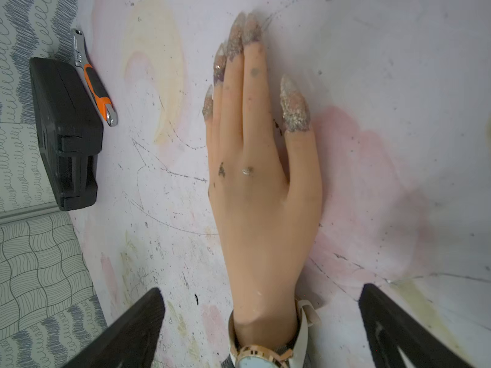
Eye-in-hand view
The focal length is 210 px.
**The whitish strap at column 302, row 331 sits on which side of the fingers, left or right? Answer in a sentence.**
The whitish strap at column 302, row 331 lies to the gripper's right.

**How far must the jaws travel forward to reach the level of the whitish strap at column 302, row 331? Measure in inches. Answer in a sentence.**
Projected onto the approach axis, the distance from the fingertips to the whitish strap at column 302, row 331 comes to 0.5 in.

